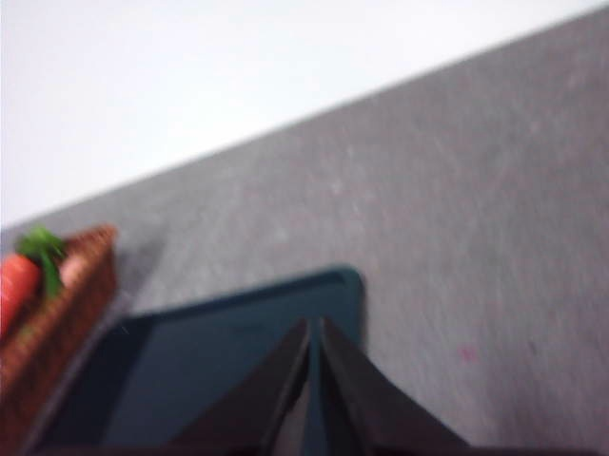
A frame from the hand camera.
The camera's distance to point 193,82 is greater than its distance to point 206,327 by 33.9 cm.
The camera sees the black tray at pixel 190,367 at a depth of 33.9 cm.
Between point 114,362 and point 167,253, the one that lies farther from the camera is point 167,253.
